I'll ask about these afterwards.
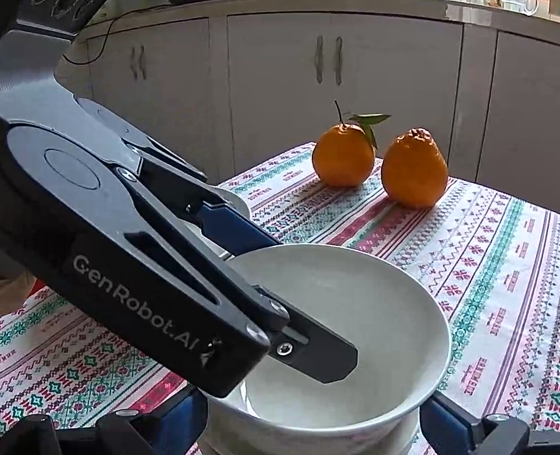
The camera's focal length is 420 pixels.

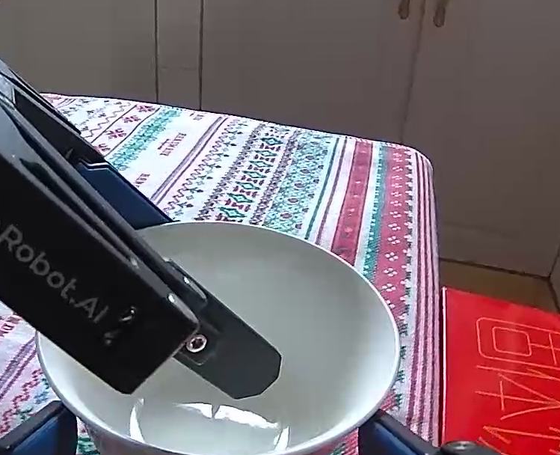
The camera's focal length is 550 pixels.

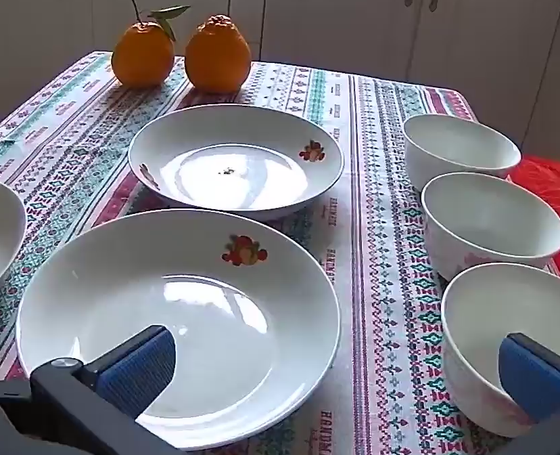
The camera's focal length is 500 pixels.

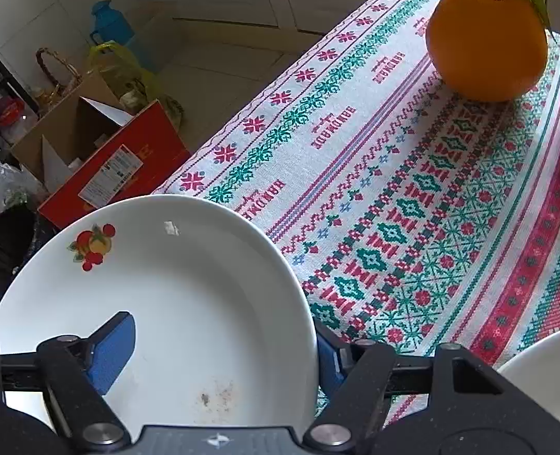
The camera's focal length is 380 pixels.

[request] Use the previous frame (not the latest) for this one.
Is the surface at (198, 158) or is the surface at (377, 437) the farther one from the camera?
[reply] The surface at (198, 158) lies farther out.
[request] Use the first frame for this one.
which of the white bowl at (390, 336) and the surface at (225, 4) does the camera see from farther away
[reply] The surface at (225, 4) lies farther out.
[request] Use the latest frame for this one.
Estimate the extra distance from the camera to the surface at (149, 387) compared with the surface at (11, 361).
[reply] That's about 3.1 in.
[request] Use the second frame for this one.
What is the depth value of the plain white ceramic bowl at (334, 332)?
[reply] Close to 6.9 in.
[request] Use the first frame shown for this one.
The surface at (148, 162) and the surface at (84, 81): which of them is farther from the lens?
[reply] The more distant is the surface at (84, 81).
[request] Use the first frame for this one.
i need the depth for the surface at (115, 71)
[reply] The camera is 66.1 in from the surface at (115, 71).
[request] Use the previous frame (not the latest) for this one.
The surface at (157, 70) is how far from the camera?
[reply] It's roughly 23.1 in from the lens.
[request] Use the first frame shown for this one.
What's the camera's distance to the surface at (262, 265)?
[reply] Depth: 7.6 in.
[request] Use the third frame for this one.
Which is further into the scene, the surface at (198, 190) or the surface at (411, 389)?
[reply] My answer is the surface at (198, 190).
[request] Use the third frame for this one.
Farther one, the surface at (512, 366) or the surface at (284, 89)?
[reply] Probably the surface at (284, 89).
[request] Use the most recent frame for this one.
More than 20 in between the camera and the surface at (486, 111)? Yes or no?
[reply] No
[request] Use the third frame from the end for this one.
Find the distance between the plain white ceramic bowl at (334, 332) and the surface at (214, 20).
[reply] They're about 35.0 in apart.
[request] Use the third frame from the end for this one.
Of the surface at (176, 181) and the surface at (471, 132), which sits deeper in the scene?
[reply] The surface at (471, 132) is farther.
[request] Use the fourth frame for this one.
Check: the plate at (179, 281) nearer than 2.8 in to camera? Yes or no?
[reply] No
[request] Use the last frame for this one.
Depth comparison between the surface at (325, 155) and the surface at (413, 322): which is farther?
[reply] The surface at (325, 155), it's more distant.
